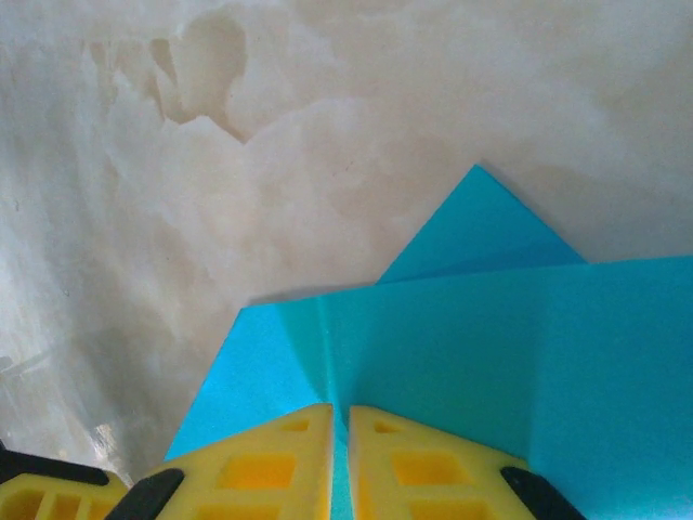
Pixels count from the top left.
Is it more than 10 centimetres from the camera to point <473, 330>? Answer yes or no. no
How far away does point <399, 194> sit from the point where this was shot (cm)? 7.8 centimetres
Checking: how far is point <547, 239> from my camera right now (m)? 0.063 metres
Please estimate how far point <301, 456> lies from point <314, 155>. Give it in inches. 2.3 inches
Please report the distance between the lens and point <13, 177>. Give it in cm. 20.0 centimetres
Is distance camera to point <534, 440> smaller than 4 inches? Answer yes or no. yes
